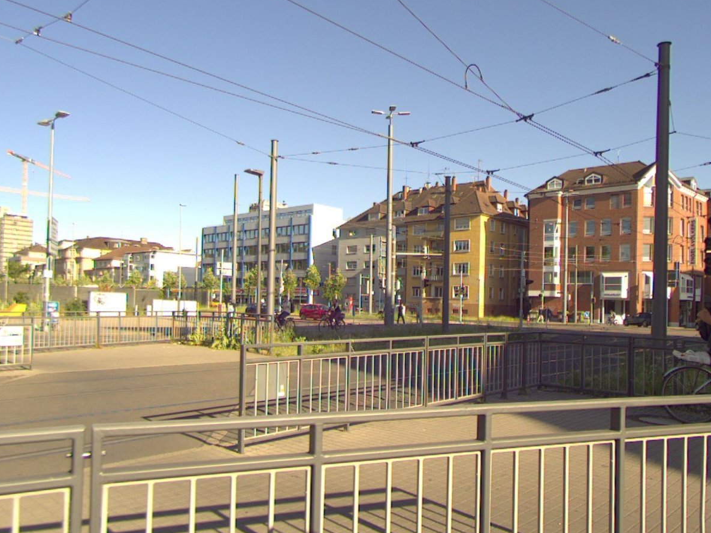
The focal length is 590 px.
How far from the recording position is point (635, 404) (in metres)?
8.33

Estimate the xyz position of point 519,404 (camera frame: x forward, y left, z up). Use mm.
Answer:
(8007, -2214, -1804)

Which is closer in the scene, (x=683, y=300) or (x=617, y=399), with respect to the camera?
(x=617, y=399)

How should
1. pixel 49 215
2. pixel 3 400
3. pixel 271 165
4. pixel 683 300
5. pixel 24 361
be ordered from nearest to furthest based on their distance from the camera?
1. pixel 3 400
2. pixel 24 361
3. pixel 271 165
4. pixel 49 215
5. pixel 683 300

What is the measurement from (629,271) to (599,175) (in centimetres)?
1321

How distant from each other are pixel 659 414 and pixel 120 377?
326 inches

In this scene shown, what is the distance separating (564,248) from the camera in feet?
264

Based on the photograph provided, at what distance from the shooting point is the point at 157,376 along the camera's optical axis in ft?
32.9

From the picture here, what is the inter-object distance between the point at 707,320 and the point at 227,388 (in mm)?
6677

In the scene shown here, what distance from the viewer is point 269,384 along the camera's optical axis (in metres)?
5.44

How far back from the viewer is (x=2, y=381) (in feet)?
31.1

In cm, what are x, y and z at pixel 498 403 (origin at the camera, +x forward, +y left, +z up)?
(815, -198, -182)

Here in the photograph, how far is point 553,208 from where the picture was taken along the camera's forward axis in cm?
8019

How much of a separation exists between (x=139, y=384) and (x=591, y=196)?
254ft

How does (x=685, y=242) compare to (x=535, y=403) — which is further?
(x=685, y=242)

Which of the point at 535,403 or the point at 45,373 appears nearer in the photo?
the point at 535,403

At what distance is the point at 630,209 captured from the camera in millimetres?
74716

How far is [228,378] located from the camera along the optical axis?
10307mm

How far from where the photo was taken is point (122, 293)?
155ft

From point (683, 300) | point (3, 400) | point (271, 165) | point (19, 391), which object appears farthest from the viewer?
point (683, 300)

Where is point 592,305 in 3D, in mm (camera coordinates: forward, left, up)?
(76898, -30549, -4922)

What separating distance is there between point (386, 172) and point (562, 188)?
47.2 metres

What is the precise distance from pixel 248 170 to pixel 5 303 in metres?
34.7
